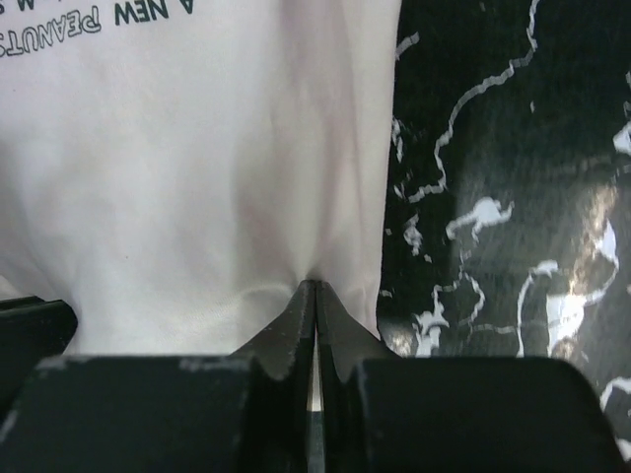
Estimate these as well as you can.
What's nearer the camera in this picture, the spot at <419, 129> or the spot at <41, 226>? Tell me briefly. The spot at <419, 129> is closer to the camera.
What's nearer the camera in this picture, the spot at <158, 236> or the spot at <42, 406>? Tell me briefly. The spot at <42, 406> is closer to the camera.
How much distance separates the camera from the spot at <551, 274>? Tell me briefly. I'd estimate 13.7cm.
